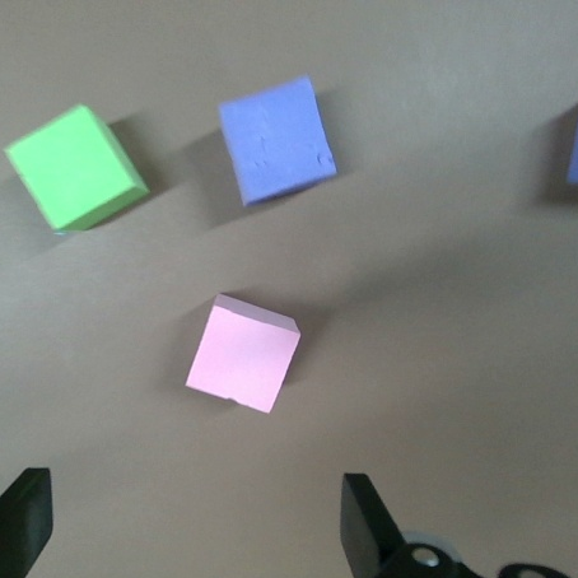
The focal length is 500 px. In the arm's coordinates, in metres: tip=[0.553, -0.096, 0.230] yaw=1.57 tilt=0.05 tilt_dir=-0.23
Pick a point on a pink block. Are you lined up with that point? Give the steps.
Pink block: at (247, 344)
Spot straight below the gripper: (215, 368)
Error right in the image ≈ 0.021 m
Error up in the image ≈ 0.016 m
Image right, in the arm's axes = (cos(yaw), sin(yaw)) = (cos(1.57), sin(1.57)) = (0.001, 1.000)
Image up, in the arm's axes = (-sin(yaw), cos(yaw)) = (-1.000, 0.001)
Move = error right × image right + error up × image up = 0.021 × (0.001, 1.000) + 0.016 × (-1.000, 0.001) = (-0.016, 0.021) m
Goal = tip + move = (0.553, -0.096) + (-0.016, 0.021) = (0.537, -0.075) m
Length of the move = √((-0.016)² + 0.021²) = 0.026 m
Lined up (within 0.02 m)? 0.026 ≥ 0.02, so no
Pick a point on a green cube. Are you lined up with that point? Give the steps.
Green cube: at (73, 164)
Spot straight below the gripper: (215, 368)
Error right in the image ≈ -0.087 m
Error up in the image ≈ 0.135 m
Image right, in the arm's axes = (cos(yaw), sin(yaw)) = (cos(1.57), sin(1.57)) = (0.001, 1.000)
Image up, in the arm's axes = (-sin(yaw), cos(yaw)) = (-1.000, 0.001)
Move = error right × image right + error up × image up = -0.087 × (0.001, 1.000) + 0.135 × (-1.000, 0.001) = (-0.135, -0.087) m
Goal = tip + move = (0.553, -0.096) + (-0.135, -0.087) = (0.418, -0.183) m
Length of the move = √((-0.135)² + (-0.087)²) = 0.161 m
Lined up (within 0.02 m)? 0.161 ≥ 0.02, so no
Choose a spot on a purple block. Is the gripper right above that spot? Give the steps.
Purple block: at (273, 127)
Spot straight below the gripper: (215, 368)
Error right in the image ≈ 0.040 m
Error up in the image ≈ 0.155 m
Image right, in the arm's axes = (cos(yaw), sin(yaw)) = (cos(1.57), sin(1.57)) = (0.001, 1.000)
Image up, in the arm's axes = (-sin(yaw), cos(yaw)) = (-1.000, 0.001)
Move = error right × image right + error up × image up = 0.040 × (0.001, 1.000) + 0.155 × (-1.000, 0.001) = (-0.155, 0.040) m
Goal = tip + move = (0.553, -0.096) + (-0.155, 0.040) = (0.398, -0.056) m
Length of the move = √((-0.155)² + 0.040²) = 0.160 m
Lined up (within 0.02 m)? 0.160 ≥ 0.02, so no
